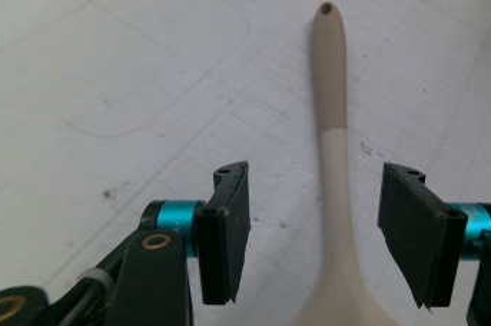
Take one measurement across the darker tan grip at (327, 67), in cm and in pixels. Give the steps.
Real size ≈ 2.2 cm
Endpoints: (312, 67), (345, 67)
Apparent size = 345 − 312 = 33 px
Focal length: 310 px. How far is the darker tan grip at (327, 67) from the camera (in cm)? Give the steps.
Depth = focal length × real size / apparent size = 310 × 2.2 / 33 = 20.7 cm
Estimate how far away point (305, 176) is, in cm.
17.6
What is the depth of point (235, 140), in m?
0.178
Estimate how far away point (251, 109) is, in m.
0.190
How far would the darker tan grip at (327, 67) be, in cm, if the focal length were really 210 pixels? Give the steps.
Depth = focal length × real size / apparent size = 210 × 2.2 / 33 = 14.0 cm
